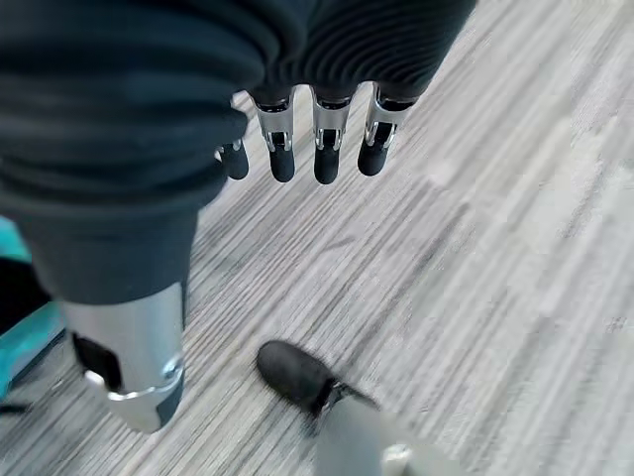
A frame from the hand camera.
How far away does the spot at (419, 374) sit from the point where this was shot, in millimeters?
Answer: It's about 432mm away.
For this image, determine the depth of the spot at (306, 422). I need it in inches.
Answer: I'd estimate 16.3in.
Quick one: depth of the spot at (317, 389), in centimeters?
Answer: 39.7cm from the camera.
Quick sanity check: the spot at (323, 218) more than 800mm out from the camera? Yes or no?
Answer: No
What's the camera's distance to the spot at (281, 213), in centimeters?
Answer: Looks like 49.6cm.
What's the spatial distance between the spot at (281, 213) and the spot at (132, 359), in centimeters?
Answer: 43.6cm
